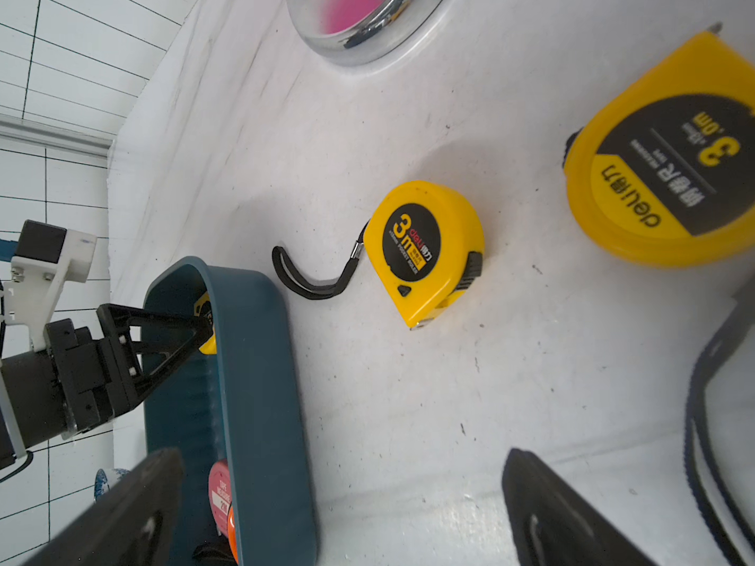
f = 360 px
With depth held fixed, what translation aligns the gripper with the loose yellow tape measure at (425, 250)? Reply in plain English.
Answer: To point right at the loose yellow tape measure at (425, 250), I need to shift 1.5 inches right and 0.8 inches up.
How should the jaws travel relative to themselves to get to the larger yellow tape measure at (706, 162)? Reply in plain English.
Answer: The gripper-frame move from the fingertips to the larger yellow tape measure at (706, 162) is 4.0 inches right, 2.7 inches up and 1.6 inches forward.
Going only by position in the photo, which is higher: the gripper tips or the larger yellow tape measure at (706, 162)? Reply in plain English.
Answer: In the photo, the larger yellow tape measure at (706, 162) appears higher than the gripper tips.
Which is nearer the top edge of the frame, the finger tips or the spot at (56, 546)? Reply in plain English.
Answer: The finger tips are closer to the top edge than the spot at (56, 546).
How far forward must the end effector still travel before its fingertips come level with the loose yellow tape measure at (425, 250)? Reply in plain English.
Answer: Only counting the approach direction, the loose yellow tape measure at (425, 250) is forward of the fingertip plane by 3.4 inches.
